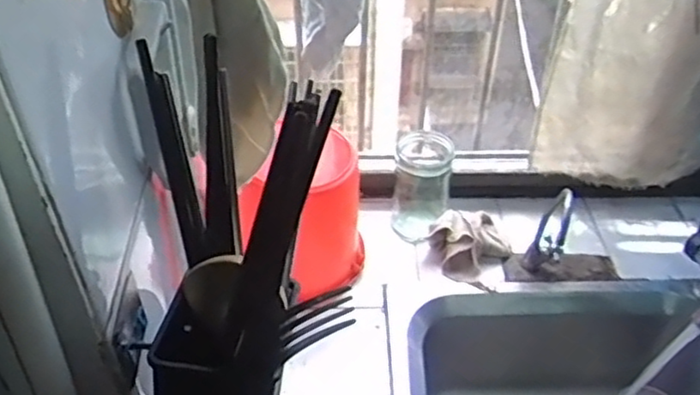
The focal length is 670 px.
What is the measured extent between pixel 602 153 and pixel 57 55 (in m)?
0.94

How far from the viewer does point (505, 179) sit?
110.1 centimetres

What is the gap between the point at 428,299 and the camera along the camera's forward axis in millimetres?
977

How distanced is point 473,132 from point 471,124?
0.068ft

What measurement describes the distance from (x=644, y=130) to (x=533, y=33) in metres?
0.27

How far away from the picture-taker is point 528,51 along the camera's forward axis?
0.93 m

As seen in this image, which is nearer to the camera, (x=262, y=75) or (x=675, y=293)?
(x=262, y=75)

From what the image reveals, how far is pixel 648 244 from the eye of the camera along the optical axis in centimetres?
106.1

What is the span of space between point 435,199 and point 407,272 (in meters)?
0.13

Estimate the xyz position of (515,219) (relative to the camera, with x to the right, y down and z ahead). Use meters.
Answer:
(0.265, 0.035, 1.081)

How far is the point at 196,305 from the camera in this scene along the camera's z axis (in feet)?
1.04

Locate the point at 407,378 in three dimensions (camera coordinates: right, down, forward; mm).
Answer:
(75, 233, 868)

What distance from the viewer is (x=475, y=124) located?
41.28 inches

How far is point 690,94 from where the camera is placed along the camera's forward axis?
1010 mm

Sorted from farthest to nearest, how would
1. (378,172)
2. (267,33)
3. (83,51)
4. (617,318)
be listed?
1. (378,172)
2. (617,318)
3. (267,33)
4. (83,51)

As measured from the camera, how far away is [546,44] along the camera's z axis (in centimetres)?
92.3

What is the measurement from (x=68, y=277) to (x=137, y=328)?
0.293 ft

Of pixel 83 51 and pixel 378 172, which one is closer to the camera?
pixel 83 51

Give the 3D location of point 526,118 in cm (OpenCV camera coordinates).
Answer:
(26.6, -12.0, 101.5)

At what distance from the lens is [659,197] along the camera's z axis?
3.695ft

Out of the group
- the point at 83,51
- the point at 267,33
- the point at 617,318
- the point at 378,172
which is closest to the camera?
the point at 83,51

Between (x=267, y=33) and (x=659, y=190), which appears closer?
(x=267, y=33)

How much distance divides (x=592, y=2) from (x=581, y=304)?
41.8 centimetres
